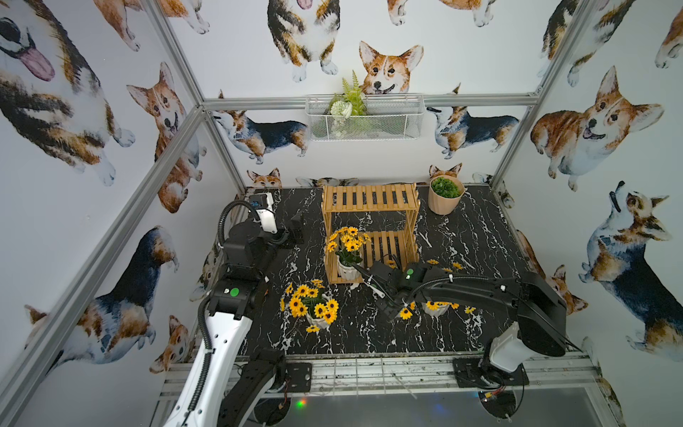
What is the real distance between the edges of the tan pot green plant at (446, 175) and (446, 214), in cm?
16.6
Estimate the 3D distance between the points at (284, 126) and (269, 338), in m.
0.752
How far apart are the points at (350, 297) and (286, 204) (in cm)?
51.9
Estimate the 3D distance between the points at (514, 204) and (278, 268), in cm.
102.1
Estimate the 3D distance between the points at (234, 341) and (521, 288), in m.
0.507
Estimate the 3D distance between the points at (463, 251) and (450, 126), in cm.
49.5
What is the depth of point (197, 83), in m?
0.894
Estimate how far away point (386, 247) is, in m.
1.013
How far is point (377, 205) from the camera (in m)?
0.804
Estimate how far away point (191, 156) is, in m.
0.895
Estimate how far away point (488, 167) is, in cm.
121.7
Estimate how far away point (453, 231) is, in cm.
108.3
